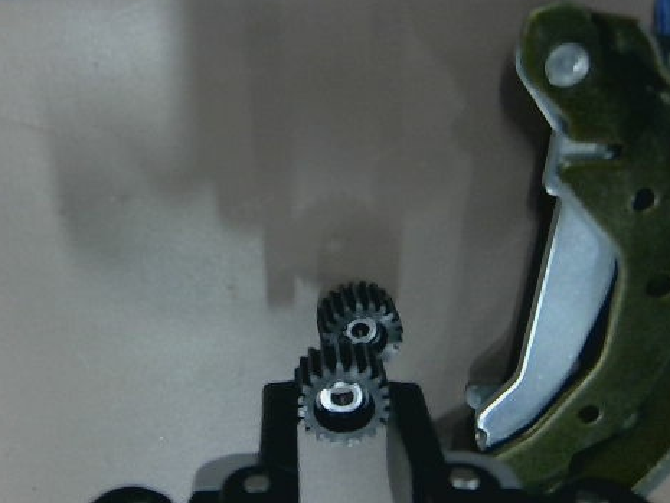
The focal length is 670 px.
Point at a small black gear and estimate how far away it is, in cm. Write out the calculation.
Position in the image: (345, 405)
Edge pixels: (338, 344), (347, 444)
Span in the image = sqrt((347 - 338)^2 + (444 - 344)^2) = 100 px
True span: about 2.2 cm
Depth = focal length * true span / span in the image = 670 * 2.2 / 100 = 14.7 cm
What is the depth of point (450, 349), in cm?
18.9
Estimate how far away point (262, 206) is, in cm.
16.7
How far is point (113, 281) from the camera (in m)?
0.17
